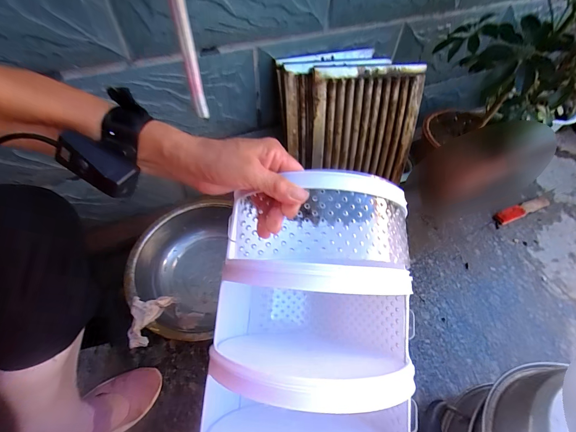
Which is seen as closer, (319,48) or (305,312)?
(305,312)

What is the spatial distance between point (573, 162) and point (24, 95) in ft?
5.01

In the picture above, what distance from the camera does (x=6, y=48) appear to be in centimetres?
39.4

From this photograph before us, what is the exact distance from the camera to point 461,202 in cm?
92.5

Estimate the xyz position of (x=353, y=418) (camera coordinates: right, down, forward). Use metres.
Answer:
(0.081, 0.250, 0.343)

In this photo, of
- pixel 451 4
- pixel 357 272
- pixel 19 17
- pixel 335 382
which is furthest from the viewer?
pixel 451 4

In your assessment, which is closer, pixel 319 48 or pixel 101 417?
pixel 101 417

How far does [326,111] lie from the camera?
61.9cm

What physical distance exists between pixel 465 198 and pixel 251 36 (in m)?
0.81

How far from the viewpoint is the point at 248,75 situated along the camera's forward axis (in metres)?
0.61

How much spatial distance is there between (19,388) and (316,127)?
0.64 meters

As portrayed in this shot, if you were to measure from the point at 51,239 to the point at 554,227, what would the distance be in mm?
1210

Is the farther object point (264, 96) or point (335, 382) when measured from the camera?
point (264, 96)

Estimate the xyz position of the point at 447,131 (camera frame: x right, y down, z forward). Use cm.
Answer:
(48.4, -25.7, 84.2)

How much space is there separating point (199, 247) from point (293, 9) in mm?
561

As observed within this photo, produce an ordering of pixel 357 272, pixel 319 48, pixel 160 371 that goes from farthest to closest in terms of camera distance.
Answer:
pixel 319 48 > pixel 160 371 > pixel 357 272

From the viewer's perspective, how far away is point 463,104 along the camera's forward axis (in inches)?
41.52

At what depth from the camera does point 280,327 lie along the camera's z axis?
0.46 m

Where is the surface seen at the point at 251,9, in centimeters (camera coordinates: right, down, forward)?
(-6.5, -36.6, 49.2)

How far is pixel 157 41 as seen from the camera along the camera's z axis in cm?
47.9

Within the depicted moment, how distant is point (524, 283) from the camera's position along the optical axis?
0.74 metres

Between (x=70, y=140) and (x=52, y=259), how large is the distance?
0.18 metres

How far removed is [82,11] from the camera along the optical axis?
1.330 ft
